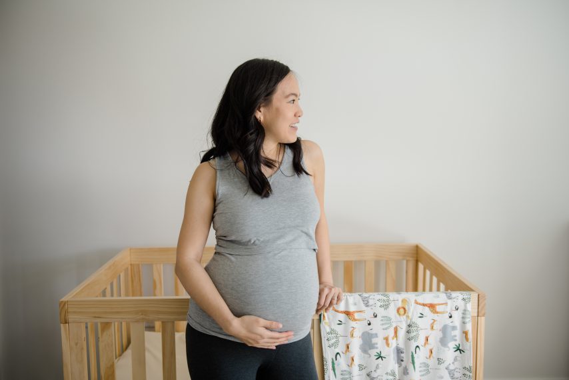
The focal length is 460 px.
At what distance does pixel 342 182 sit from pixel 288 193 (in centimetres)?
98

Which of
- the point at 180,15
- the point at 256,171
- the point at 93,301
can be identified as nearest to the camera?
the point at 256,171

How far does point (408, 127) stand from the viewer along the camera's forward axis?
2018mm

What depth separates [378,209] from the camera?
6.78ft

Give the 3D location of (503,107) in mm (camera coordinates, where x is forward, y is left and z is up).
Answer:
(2008, -954, 362)

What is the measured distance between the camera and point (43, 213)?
2037mm

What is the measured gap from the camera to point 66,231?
6.73ft

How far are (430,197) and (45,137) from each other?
1708 mm

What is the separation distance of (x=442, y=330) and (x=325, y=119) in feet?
3.36

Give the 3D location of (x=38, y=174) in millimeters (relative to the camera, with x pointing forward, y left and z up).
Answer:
(2010, 1074, 68)

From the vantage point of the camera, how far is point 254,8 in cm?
195

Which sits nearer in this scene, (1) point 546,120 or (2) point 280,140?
(2) point 280,140

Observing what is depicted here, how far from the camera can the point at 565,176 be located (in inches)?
80.4

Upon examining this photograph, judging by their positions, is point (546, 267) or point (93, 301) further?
point (546, 267)

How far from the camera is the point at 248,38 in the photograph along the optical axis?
1961 mm

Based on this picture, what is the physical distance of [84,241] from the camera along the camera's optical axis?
206 cm

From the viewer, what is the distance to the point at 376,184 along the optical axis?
205 centimetres

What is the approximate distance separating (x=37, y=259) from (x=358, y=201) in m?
1.45

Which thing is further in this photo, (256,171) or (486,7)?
(486,7)

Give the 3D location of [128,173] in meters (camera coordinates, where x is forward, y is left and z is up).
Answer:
(2.02, 0.68, 0.07)

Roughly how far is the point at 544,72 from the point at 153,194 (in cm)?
178

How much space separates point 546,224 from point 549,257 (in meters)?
0.15

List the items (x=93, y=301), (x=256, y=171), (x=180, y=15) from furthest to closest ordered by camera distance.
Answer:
(x=180, y=15), (x=93, y=301), (x=256, y=171)
